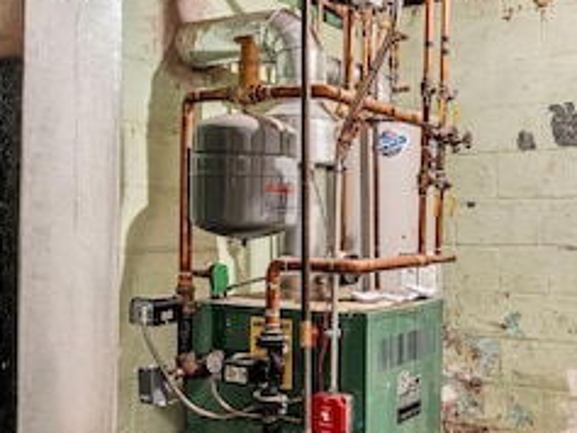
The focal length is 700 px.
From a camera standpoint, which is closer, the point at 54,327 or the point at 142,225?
the point at 54,327

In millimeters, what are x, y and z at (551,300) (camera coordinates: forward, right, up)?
(3197, 1263, -404)

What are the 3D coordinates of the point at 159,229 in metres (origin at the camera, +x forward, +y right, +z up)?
(2.78, -0.46, -0.05)

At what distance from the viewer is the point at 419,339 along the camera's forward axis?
7.96 feet

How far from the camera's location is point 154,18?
9.04ft

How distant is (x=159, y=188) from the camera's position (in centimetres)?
278

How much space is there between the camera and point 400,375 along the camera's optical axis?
231 cm

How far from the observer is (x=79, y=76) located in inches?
57.0

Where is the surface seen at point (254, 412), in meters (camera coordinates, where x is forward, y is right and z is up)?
(2.24, -0.09, -0.61)

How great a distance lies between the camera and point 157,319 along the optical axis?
7.10 feet

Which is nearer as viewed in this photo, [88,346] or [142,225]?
[88,346]

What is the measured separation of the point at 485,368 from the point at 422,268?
1009mm

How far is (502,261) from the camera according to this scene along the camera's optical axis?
132 inches

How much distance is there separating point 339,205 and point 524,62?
1.46 meters

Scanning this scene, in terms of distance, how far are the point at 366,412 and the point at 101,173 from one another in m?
1.13

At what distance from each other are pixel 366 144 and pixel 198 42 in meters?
0.73

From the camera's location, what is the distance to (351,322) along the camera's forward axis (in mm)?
2172

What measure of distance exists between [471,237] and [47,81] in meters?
2.48

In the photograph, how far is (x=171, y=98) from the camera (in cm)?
284

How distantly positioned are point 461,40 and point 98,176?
2513mm
